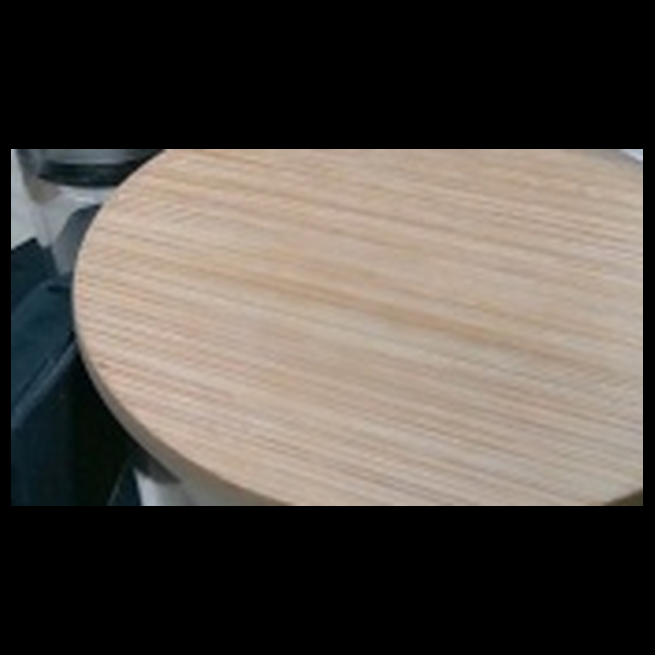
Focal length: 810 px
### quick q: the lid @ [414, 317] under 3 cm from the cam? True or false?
false

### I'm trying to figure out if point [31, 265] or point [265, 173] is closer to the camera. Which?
point [265, 173]

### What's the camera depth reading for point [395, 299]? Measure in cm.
6.7 cm

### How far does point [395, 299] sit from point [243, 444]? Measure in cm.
1.9 cm

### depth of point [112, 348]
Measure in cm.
6.1 cm

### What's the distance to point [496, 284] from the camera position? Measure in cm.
6.9 cm

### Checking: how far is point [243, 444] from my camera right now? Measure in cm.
5.6 cm

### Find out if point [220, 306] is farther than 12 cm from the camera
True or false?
false

